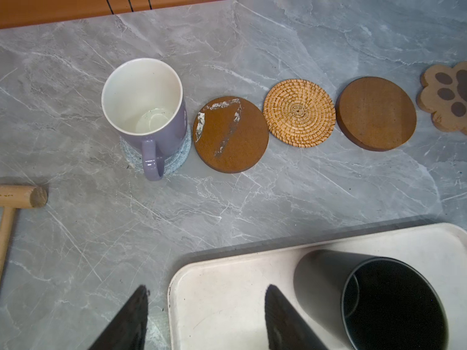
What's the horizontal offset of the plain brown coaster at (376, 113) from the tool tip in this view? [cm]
24.4 cm to the right.
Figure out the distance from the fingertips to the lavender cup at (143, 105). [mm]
258 mm.
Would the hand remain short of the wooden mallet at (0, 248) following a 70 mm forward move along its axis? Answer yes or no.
Yes.
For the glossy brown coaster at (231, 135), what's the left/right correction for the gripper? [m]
0.032 m to the right.
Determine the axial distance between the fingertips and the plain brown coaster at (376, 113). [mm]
245 mm.
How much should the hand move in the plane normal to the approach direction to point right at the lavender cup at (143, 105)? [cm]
9.0 cm to the left, 4.5 cm up.
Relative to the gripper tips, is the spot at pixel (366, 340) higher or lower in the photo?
Lower.
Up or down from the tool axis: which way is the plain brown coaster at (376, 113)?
Up.
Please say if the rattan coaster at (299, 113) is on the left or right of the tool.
Right.
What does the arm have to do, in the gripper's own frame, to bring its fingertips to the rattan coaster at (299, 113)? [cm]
13.6 cm to the right, 3.2 cm up, 25.4 cm forward.
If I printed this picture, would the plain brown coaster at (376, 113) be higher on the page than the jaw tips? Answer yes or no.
Yes.
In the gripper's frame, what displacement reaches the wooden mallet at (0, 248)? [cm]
26.1 cm to the left, 10.0 cm down, 13.2 cm forward.
